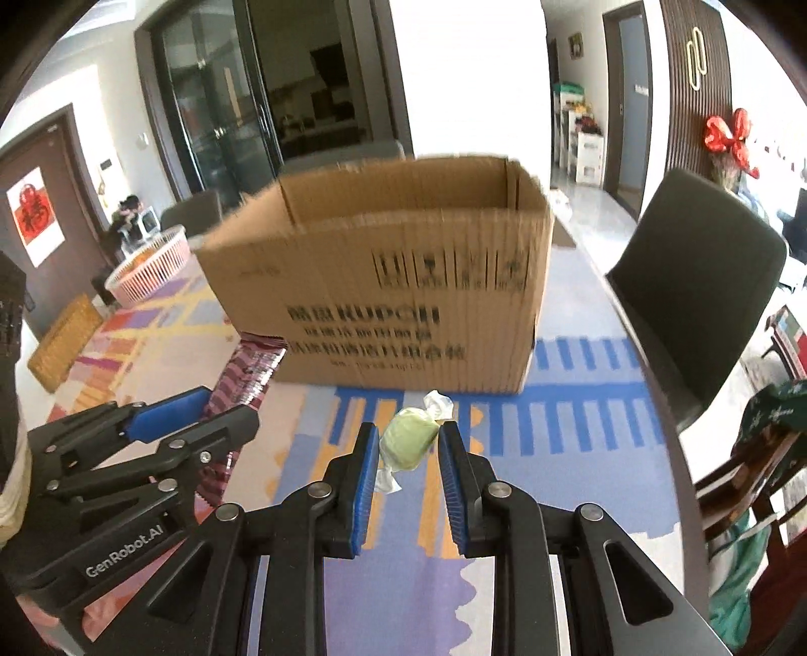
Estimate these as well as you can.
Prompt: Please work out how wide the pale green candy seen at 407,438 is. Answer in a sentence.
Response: I'd put it at 19 mm.

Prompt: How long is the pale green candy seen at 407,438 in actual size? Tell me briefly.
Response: Around 27 mm, longest side.

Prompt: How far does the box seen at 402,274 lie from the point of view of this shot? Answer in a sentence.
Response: I'd estimate 170 mm.

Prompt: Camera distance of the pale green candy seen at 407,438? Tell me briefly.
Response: Depth: 114 mm.

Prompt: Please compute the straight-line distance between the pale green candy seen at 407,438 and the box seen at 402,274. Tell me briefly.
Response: About 93 mm, straight-line.

